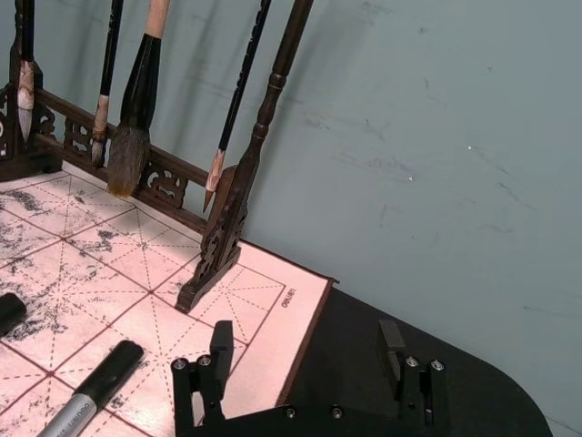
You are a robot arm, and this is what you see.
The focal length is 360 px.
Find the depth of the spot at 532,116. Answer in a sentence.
I'd estimate 0.330 meters.
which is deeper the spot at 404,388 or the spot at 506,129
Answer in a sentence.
The more distant is the spot at 506,129.
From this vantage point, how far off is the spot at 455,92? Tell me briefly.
Looks like 0.341 meters.
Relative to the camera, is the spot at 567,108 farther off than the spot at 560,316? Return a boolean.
false
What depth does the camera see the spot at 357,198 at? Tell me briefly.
Roughly 0.402 meters from the viewpoint.
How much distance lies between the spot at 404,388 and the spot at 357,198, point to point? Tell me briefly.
Approximately 0.289 meters.
